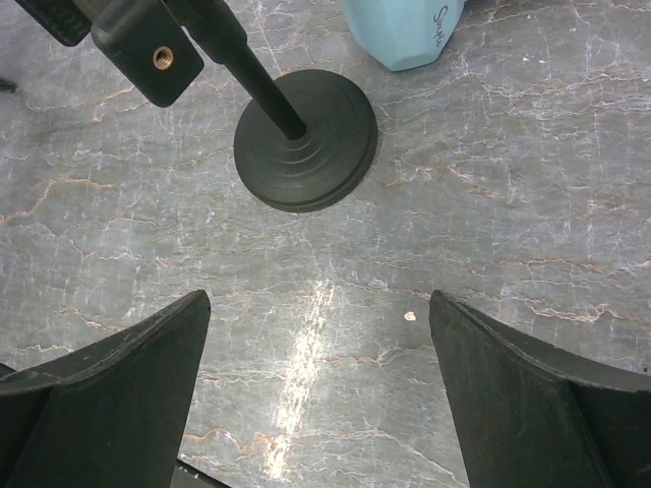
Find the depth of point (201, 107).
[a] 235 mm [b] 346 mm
b

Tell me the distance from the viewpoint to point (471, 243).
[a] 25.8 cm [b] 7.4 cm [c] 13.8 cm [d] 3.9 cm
a

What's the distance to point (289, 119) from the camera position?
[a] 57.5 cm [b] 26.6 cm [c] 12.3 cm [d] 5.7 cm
b

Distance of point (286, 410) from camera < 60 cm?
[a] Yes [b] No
a

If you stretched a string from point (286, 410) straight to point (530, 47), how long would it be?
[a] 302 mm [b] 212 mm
a

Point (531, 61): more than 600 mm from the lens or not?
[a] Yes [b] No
b

